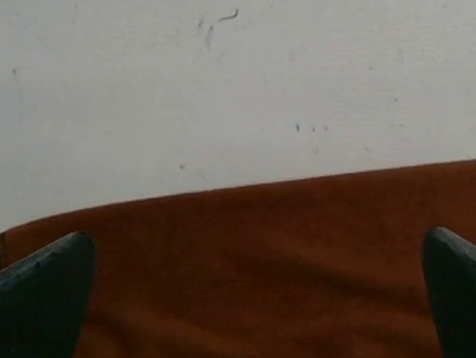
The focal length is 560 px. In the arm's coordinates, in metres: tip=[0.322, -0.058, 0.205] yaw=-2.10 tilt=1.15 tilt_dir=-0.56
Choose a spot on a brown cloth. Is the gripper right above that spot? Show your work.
Brown cloth: pixel (260, 312)
Spot straight below the gripper: (245, 285)
Error right in the image ~ 0.009 m
Error up in the image ~ -0.016 m
Image right, in the arm's axes = (cos(yaw), sin(yaw)) = (cos(-2.10), sin(-2.10)) = (-0.505, -0.863)
Image up, in the arm's axes = (-sin(yaw), cos(yaw)) = (0.863, -0.505)
Move = error right * image right + error up * image up = 0.009 * (-0.505, -0.863) + (-0.016) * (0.863, -0.505) = (-0.018, 0.000) m
New position = tip + move = (0.322, -0.058) + (-0.018, 0.000) = (0.304, -0.058) m
Length of the move = sqrt((-0.018)**2 + 0.000**2) = 0.018 m
Lined up (within 0.02 m)? 0.018 < 0.02, so yes
